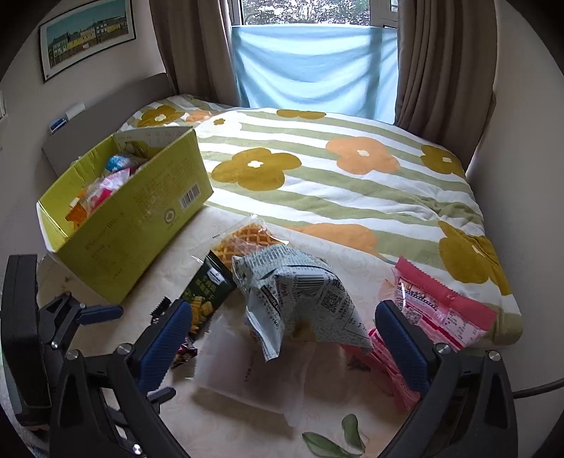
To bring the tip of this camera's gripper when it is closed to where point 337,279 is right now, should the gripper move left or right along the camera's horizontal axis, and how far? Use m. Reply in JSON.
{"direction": "right", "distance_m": 0.040}

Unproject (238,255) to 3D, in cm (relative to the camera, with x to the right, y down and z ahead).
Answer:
(-5.1, 1.7, 24.3)

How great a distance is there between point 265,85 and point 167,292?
1.542 m

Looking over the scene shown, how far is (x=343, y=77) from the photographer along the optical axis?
1030 mm

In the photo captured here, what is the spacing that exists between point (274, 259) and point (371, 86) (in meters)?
1.390

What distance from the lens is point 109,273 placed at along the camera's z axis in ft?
0.635

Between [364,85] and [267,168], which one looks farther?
[364,85]

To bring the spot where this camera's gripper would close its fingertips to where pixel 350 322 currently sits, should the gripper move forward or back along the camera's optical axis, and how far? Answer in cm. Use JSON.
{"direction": "forward", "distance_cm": 2.5}

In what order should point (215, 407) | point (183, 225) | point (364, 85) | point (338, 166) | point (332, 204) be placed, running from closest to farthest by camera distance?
1. point (215, 407)
2. point (183, 225)
3. point (332, 204)
4. point (338, 166)
5. point (364, 85)

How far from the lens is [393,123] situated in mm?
1008

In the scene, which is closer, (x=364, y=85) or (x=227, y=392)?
(x=227, y=392)

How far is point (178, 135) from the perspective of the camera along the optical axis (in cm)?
28.4

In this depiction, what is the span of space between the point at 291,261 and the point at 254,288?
0.111 ft

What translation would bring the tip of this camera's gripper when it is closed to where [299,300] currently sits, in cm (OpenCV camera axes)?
(1.1, 1.0, 3.3)

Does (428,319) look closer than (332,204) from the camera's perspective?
Yes

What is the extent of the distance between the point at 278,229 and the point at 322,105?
129.6 cm

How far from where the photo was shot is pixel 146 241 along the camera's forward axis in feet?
0.786

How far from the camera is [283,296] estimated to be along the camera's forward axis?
152 mm

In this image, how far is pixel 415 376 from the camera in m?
0.061

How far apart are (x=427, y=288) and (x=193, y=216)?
13.01 inches

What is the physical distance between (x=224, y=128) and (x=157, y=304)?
3.199ft

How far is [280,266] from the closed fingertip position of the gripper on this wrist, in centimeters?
3.2

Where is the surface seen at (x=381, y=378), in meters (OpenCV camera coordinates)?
(0.100, 0.140, 0.170)

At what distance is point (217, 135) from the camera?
36.33 inches

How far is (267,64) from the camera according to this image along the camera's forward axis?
44.07 inches

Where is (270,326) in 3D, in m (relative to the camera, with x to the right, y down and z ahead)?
(-0.008, 0.058, 0.136)

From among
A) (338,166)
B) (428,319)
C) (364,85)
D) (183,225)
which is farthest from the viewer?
(364,85)
